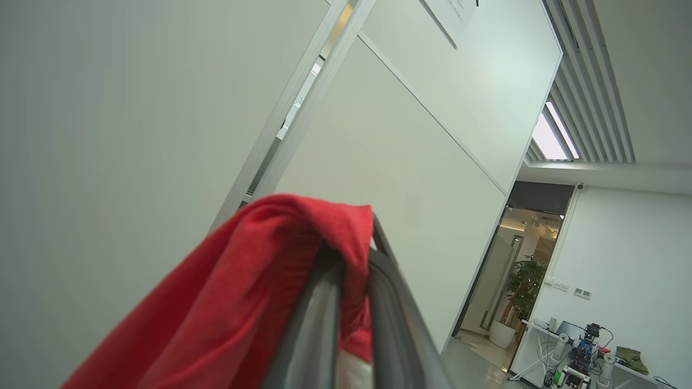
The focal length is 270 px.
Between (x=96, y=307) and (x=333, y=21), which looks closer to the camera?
(x=96, y=307)

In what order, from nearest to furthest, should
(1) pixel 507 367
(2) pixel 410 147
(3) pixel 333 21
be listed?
(3) pixel 333 21, (2) pixel 410 147, (1) pixel 507 367

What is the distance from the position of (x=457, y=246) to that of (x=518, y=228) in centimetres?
366.5

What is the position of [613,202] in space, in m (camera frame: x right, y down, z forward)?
(3.144, 0.094, 2.976)

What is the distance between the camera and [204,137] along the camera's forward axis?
0.521 metres

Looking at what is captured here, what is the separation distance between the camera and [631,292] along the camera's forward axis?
8.411ft

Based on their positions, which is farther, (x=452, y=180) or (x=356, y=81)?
(x=452, y=180)

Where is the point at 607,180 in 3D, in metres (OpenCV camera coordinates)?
(3.080, -0.160, 2.982)

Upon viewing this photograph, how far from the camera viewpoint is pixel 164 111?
1.567 ft

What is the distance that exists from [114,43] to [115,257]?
0.375 meters

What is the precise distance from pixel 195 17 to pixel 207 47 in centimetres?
5.3

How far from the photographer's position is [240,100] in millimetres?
546

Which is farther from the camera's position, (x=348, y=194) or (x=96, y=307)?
(x=348, y=194)

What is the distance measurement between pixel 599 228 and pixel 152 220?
4.185m

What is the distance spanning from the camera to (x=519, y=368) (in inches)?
119.32

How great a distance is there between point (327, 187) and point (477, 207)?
0.706 m

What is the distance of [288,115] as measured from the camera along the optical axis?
0.601m

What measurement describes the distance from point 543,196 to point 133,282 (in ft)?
14.715

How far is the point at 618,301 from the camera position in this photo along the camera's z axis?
2.617 metres

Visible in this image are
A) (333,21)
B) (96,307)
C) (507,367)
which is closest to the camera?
(96,307)

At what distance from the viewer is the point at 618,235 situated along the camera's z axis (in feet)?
9.279

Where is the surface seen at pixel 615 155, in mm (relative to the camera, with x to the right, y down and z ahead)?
(2968, -423, 2779)

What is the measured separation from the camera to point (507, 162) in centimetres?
115.8
